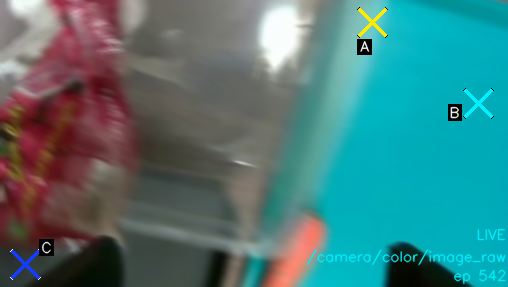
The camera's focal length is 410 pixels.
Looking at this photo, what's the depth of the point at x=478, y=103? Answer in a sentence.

The camera is 11.9 inches from the point at x=478, y=103.

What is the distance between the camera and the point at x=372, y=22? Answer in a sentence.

I'd say 11.2 inches.

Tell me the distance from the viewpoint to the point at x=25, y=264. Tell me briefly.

12.6 inches.

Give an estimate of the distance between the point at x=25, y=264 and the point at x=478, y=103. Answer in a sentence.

The distance is about 14.6 inches.

